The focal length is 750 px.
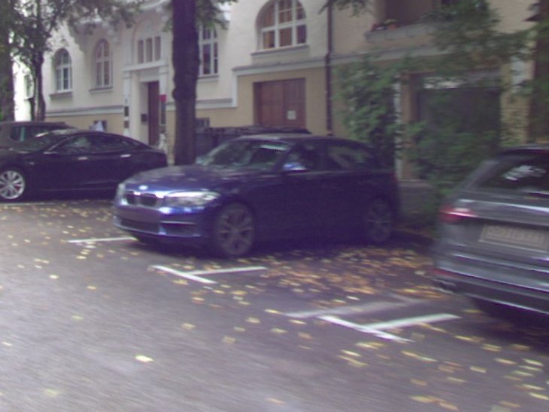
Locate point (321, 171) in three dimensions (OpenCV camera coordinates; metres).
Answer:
(0.55, -0.42, 9.50)

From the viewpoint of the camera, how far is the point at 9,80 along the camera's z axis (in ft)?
82.2

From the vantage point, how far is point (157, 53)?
28782mm

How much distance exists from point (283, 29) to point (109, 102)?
11.1 metres

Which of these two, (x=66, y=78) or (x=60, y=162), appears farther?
(x=66, y=78)

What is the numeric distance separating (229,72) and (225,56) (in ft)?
1.95

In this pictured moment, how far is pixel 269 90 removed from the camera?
2366 cm

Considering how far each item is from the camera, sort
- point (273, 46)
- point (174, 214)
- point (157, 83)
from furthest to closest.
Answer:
point (157, 83)
point (273, 46)
point (174, 214)

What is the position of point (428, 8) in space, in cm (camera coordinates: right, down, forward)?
(419, -529, 2118)

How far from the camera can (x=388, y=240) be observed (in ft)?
35.4

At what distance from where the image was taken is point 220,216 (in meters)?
8.44

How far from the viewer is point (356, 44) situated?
20.7 metres

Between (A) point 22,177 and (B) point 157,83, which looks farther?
(B) point 157,83

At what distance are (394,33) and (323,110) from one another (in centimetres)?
312

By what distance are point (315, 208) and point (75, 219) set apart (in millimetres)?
4592

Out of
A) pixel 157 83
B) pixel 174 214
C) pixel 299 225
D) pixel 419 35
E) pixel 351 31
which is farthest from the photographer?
pixel 157 83

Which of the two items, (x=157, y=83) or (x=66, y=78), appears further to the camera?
(x=66, y=78)

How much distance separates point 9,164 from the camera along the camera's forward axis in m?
13.8

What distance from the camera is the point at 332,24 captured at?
21.2m

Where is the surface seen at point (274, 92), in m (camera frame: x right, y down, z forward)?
(-0.01, -3.42, 23.59)

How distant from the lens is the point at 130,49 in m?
29.8

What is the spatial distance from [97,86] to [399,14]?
1571cm

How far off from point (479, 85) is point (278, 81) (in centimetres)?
1246
